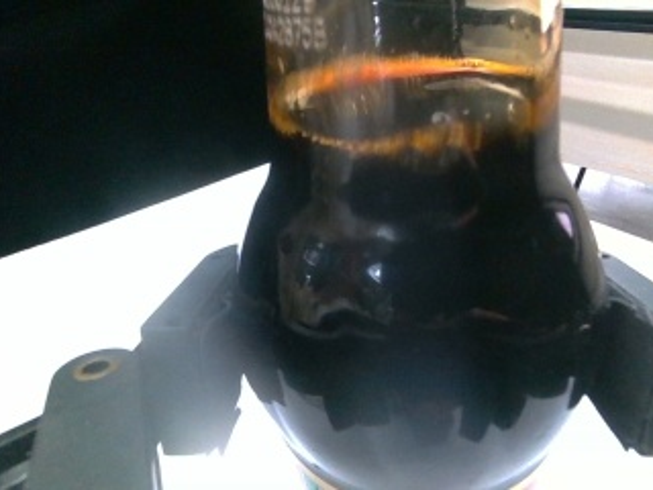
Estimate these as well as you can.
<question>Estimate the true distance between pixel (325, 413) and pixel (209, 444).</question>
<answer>About 24 millimeters</answer>
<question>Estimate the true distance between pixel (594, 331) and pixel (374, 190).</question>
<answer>About 48 millimeters</answer>
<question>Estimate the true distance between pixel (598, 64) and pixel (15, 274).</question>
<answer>About 1397 millimeters</answer>
